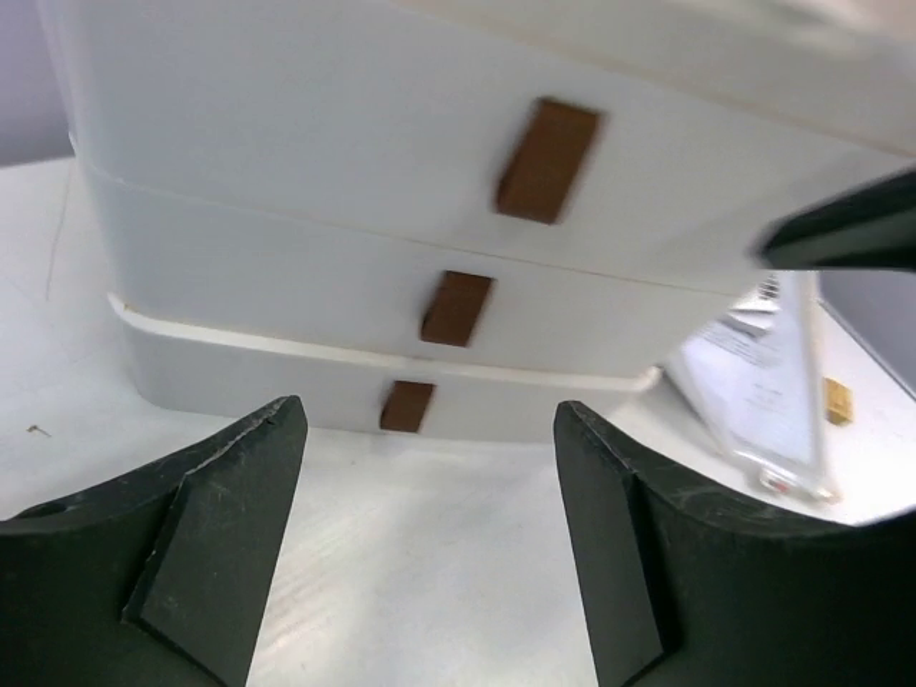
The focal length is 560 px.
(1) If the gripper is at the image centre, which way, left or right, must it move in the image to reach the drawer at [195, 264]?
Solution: left
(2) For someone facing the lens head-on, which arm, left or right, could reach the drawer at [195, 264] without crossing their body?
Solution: right
